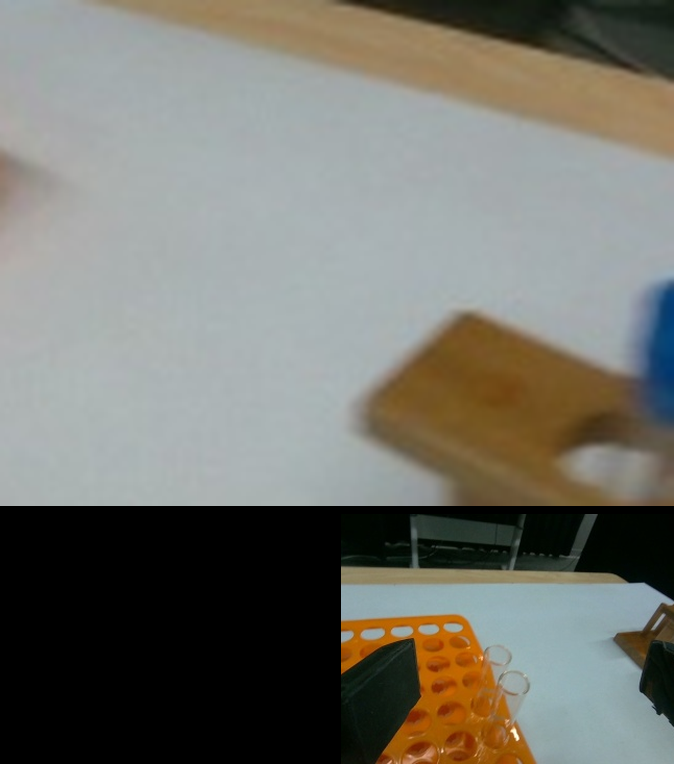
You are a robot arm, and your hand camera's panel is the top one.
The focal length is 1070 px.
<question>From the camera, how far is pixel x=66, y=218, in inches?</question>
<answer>Estimated at 15.8 in.</answer>
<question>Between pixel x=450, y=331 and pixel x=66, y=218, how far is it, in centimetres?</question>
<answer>About 23.1 cm apart.</answer>
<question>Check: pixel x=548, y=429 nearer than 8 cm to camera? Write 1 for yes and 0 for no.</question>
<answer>0</answer>
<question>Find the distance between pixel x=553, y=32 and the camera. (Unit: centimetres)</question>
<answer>I'd estimate 190.1 cm.</answer>
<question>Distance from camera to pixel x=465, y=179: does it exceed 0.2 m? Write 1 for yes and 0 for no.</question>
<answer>1</answer>
